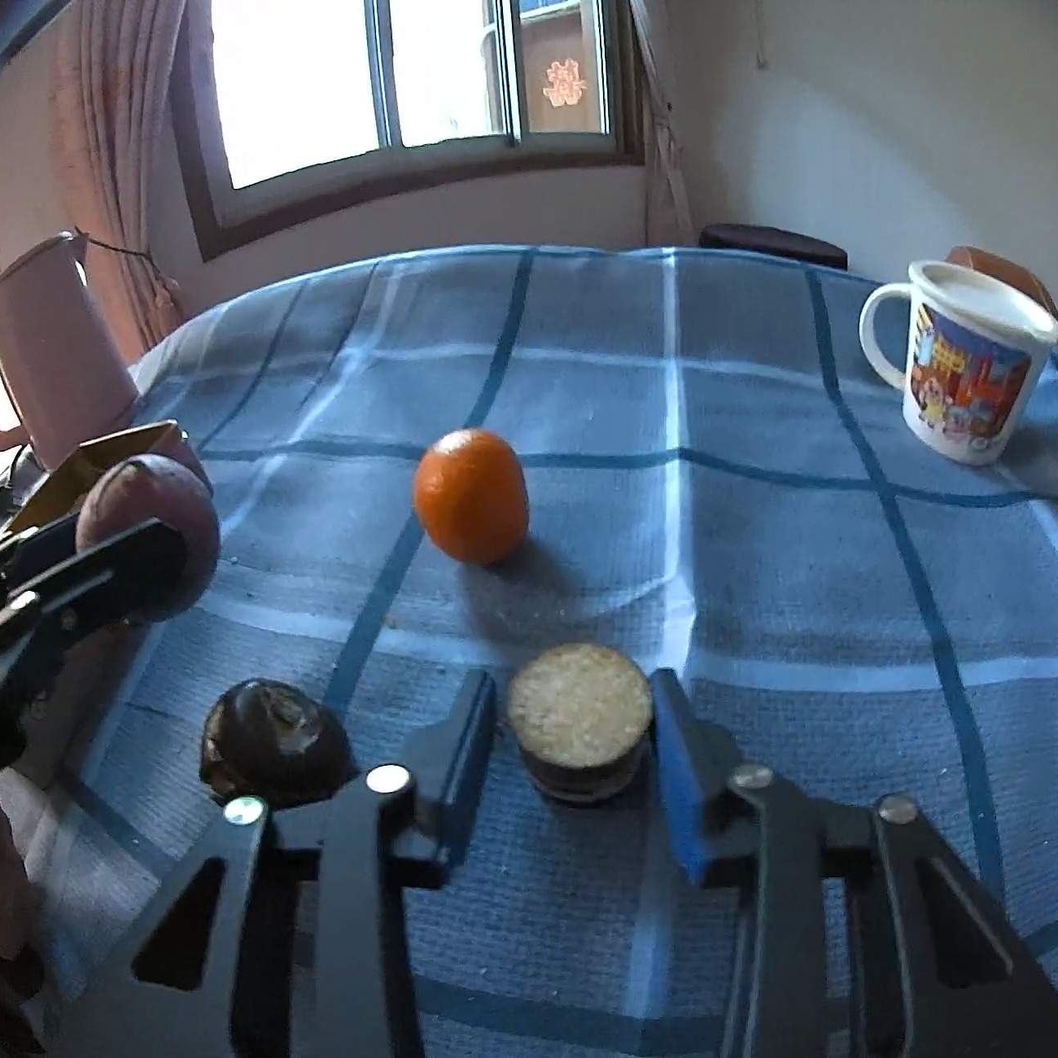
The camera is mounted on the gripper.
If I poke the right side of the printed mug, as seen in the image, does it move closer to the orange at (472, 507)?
yes

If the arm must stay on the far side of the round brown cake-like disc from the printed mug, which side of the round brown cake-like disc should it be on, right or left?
left

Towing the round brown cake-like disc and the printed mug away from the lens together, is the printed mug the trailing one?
no

